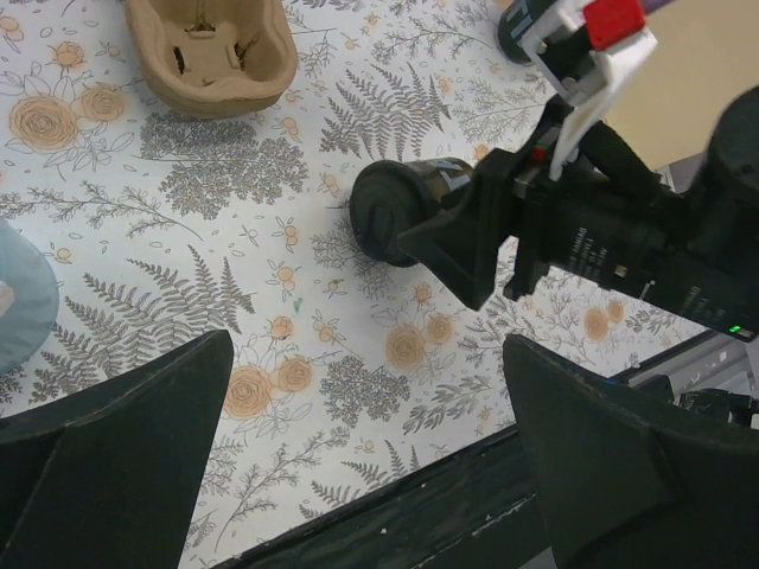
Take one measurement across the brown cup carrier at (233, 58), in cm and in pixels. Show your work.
True size ≈ 10.5 cm
Endpoints: (141, 58), (297, 58)
Size in the image = 297 - 141 = 156 px
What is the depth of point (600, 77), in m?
0.194
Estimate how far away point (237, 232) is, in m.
0.372
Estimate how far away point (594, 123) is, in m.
0.226
